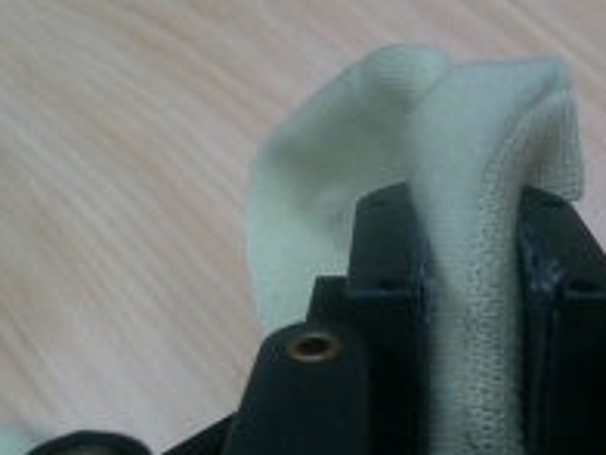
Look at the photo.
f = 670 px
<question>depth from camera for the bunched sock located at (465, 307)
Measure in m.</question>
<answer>The depth is 0.083 metres.</answer>
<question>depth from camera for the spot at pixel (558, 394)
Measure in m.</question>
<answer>The depth is 0.074 metres.</answer>
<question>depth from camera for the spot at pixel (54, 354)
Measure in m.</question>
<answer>The depth is 0.204 metres.</answer>
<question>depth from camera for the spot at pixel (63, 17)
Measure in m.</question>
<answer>The depth is 0.276 metres.</answer>
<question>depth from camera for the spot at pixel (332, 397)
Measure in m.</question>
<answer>The depth is 0.064 metres.</answer>
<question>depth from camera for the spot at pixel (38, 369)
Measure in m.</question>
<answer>The depth is 0.203 metres.</answer>
